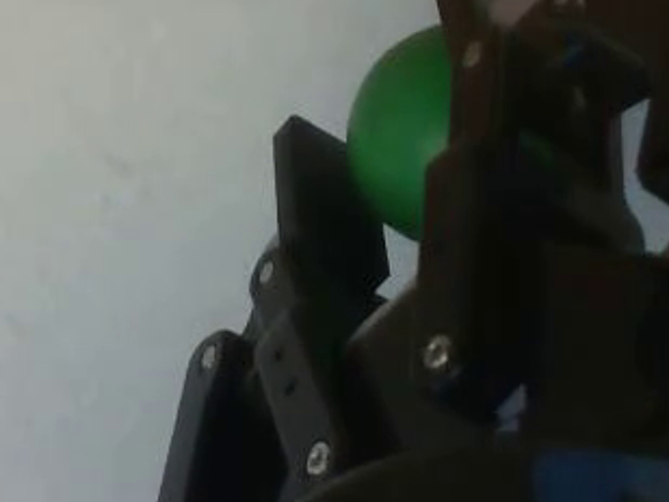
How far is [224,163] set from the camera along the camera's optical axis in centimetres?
42.2

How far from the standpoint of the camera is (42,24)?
393 mm

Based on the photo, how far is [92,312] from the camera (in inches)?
18.91

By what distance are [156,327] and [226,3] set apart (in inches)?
5.77

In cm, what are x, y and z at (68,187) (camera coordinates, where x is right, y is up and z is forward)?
(-8.9, 2.2, 43.8)

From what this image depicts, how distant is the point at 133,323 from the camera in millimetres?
481

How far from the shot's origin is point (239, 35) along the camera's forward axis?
15.23 inches

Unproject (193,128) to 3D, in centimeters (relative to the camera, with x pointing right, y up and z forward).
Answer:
(-4.4, 3.9, 41.3)

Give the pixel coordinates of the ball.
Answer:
[408,133]

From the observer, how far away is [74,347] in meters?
0.49

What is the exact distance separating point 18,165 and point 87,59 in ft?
0.18

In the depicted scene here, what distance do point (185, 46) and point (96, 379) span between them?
16.7 centimetres

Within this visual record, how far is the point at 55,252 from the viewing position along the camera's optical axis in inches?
18.11

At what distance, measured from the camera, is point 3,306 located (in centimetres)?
48.4
